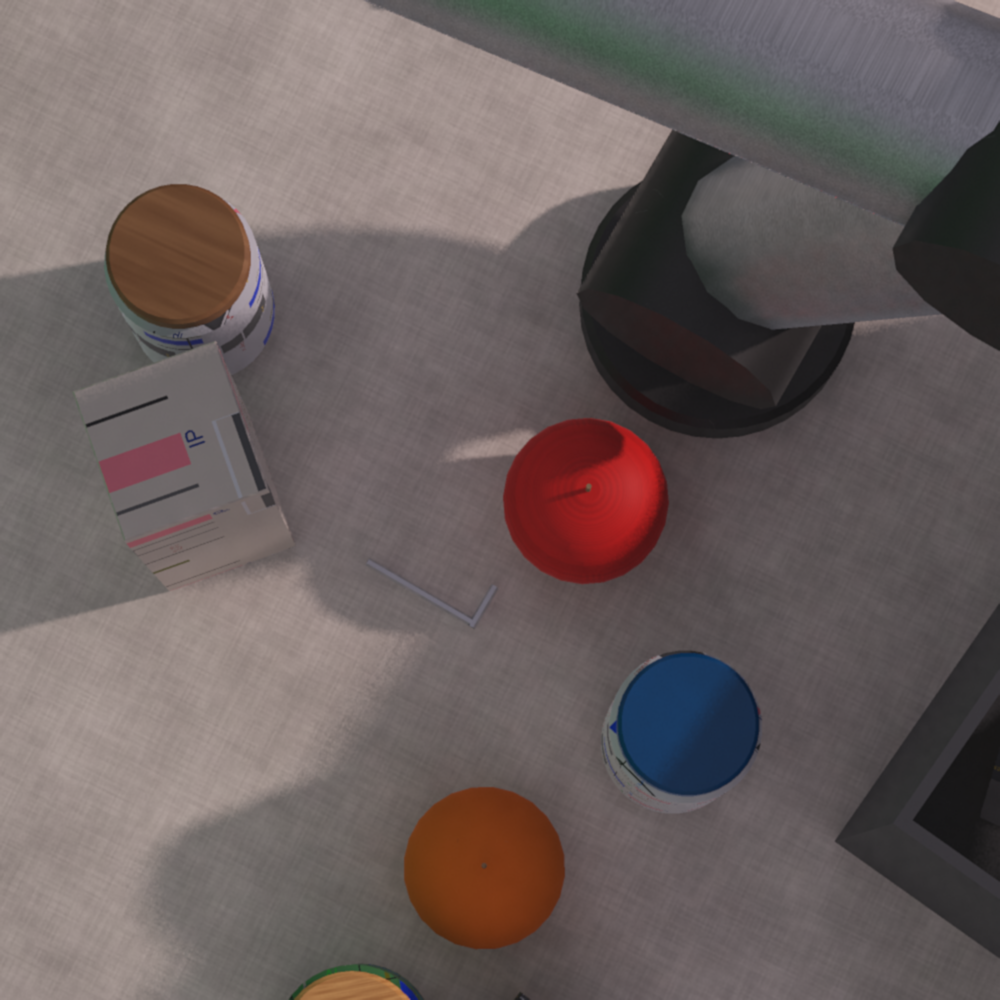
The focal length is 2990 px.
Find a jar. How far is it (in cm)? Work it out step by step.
Location: (681, 732)
Opposite edges: (626, 678), (733, 785)
Apparent size = sqrt((733 - 626)^2 + (785 - 678)^2) = 151 px
Physical size: about 6.9 cm
Depth = focal length * physical size / apparent size = 2990 * 6.9 / 151 = 136.6 cm
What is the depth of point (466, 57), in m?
1.55
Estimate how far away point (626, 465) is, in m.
1.45
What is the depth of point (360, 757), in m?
1.50
